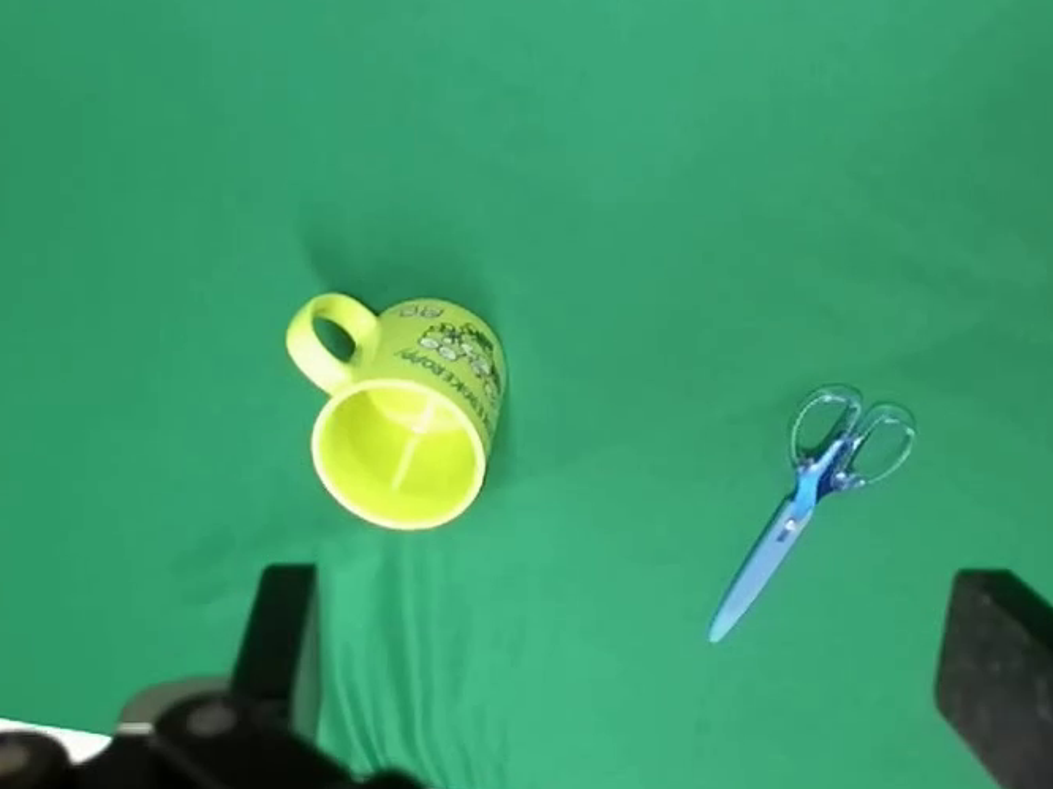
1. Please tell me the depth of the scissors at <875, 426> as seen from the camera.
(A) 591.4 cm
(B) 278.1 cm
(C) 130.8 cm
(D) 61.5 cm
D
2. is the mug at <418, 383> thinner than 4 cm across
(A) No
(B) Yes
A
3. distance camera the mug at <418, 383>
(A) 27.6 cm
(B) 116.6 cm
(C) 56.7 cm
C
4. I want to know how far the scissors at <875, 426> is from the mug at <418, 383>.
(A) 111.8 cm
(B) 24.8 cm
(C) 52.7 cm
B
